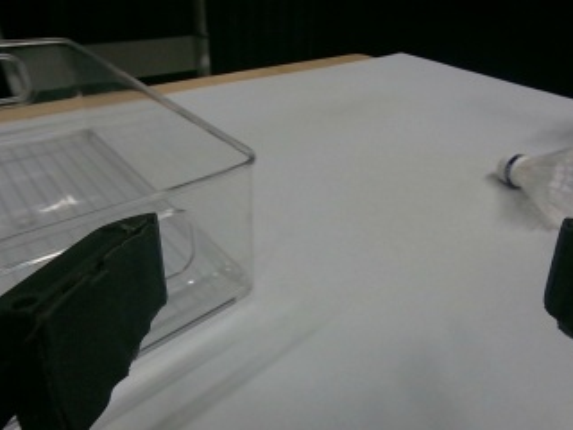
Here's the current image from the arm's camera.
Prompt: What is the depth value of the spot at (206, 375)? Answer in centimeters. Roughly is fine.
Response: About 17 centimeters from the camera.

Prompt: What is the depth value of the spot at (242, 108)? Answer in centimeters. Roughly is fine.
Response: About 42 centimeters from the camera.

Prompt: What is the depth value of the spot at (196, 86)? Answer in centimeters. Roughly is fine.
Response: About 47 centimeters from the camera.

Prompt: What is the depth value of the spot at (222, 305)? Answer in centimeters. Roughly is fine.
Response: About 20 centimeters from the camera.

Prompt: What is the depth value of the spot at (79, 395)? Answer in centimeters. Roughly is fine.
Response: About 6 centimeters from the camera.

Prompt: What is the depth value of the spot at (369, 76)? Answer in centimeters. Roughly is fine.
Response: About 55 centimeters from the camera.

